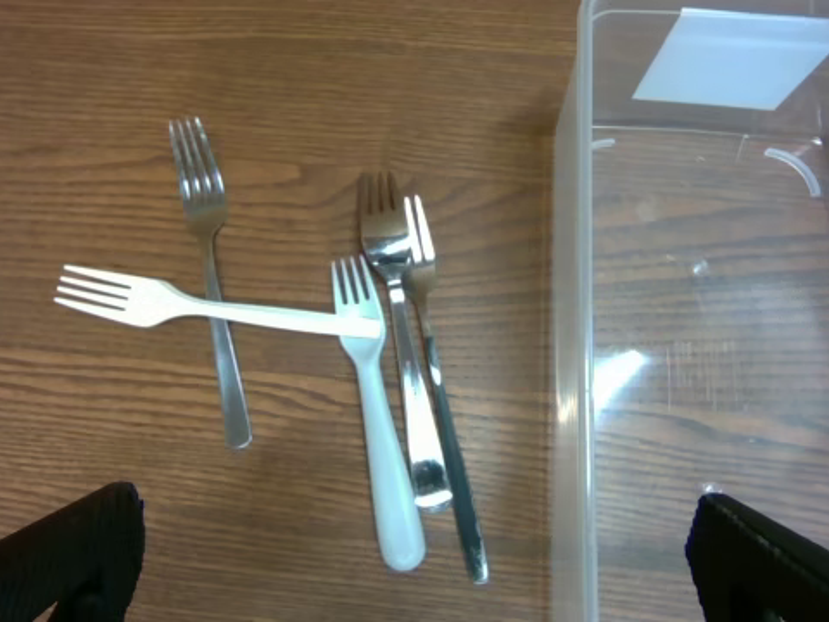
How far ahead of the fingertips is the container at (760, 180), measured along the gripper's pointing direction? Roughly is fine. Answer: 26 cm.
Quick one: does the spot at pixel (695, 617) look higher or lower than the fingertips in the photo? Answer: Lower.
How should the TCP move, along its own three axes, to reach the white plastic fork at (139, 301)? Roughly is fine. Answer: 15 cm left; 6 cm down; 21 cm forward.
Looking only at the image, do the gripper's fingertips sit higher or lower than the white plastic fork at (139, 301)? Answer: Lower.
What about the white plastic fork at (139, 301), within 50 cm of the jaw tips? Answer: Yep.
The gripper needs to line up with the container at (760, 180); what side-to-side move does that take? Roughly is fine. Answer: 20 cm right.
